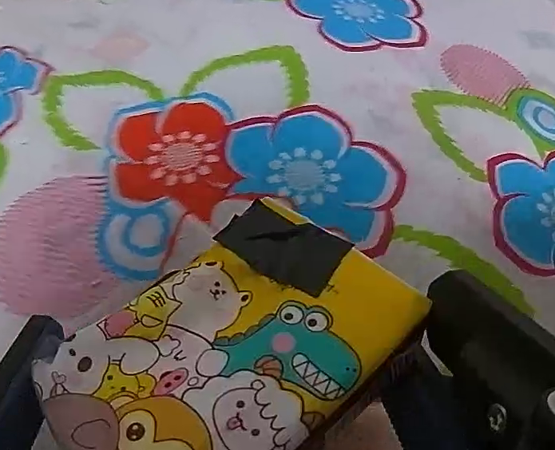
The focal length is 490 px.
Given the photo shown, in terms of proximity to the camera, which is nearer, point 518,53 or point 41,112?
point 41,112

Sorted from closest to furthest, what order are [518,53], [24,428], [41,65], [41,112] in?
1. [24,428]
2. [41,112]
3. [41,65]
4. [518,53]

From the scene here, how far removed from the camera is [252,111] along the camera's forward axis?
8.27 inches

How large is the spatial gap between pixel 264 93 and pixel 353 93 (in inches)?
1.63

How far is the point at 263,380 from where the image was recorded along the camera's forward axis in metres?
0.087

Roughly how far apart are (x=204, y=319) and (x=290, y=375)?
0.070ft

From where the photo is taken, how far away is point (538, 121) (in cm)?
21.7

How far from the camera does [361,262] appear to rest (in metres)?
0.103

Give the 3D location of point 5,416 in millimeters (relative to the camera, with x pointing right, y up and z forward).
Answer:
(-47, -36, 74)

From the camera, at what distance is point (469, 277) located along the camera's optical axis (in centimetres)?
9.3

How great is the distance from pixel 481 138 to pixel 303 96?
3.28 inches

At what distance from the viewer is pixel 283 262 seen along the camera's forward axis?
105mm

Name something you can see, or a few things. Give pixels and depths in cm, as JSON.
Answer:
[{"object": "cartoon-printed packet", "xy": [219, 403], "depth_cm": 8.4}]

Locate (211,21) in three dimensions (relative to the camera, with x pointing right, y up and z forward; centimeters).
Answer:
(-3.5, 11.5, 25.8)

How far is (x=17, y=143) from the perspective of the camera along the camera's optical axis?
19.4 centimetres

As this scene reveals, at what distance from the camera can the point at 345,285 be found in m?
0.100

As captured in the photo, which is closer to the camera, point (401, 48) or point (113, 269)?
point (113, 269)

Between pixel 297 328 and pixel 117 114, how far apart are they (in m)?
0.151
